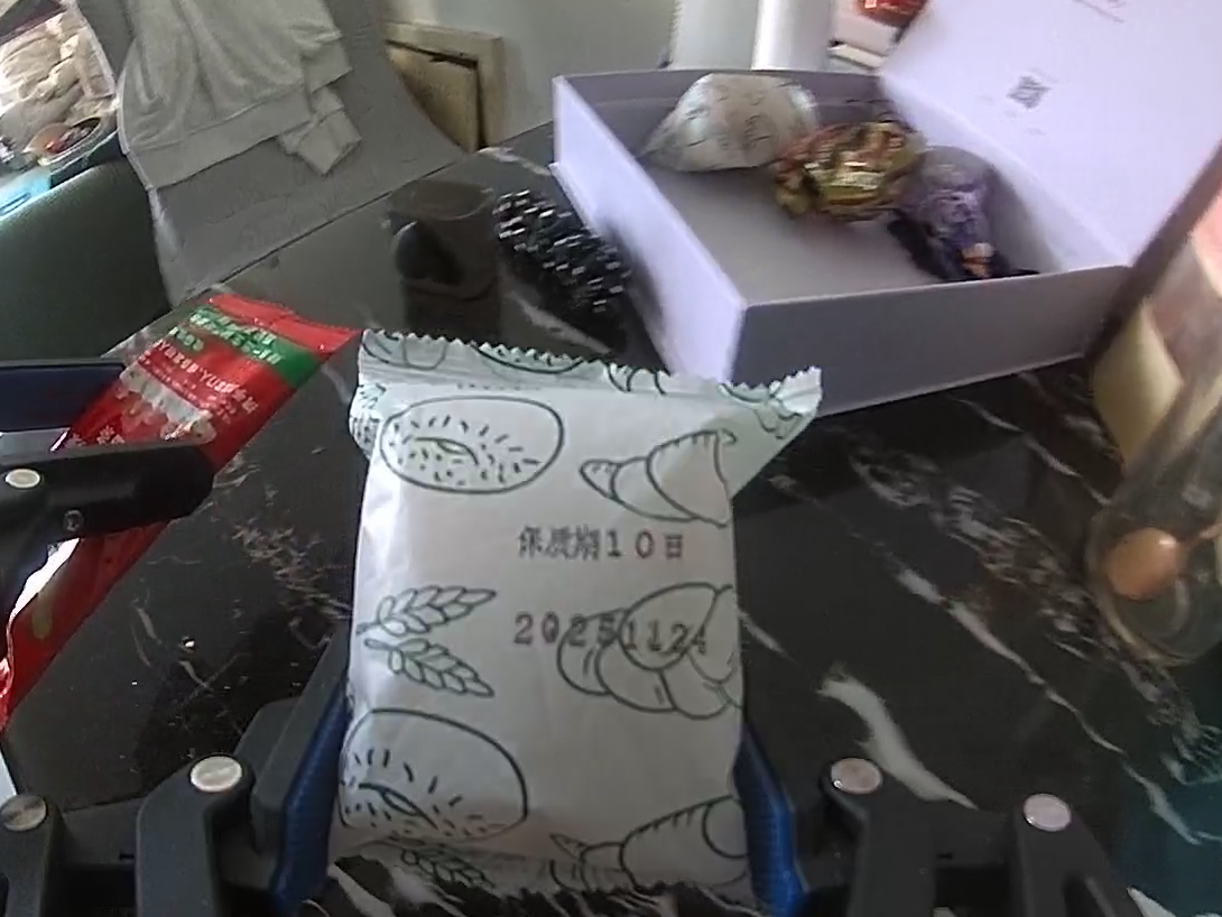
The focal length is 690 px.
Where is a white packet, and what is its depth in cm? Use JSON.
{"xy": [545, 641], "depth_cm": 8.2}
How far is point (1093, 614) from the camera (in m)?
0.184
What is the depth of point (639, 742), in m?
0.077
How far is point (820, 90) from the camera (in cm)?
36.8
